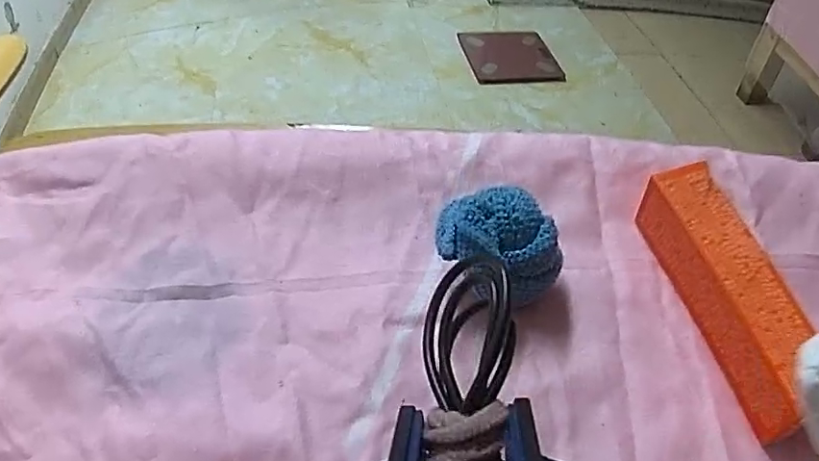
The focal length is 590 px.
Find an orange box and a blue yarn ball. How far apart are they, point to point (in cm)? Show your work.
Orange box: at (744, 306), depth: about 15.8 cm
Blue yarn ball: at (504, 224), depth: about 16.2 cm
Difference across the image: about 7.4 cm
Depth difference = 16.2 - 15.8 = 0.4 cm
Total distance = sqrt(difference across the image^2 + depth difference^2) = sqrt(7.4^2 + 0.4^2) = 7.4 cm
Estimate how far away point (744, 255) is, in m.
0.17
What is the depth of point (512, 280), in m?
0.16
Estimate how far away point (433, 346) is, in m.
0.14
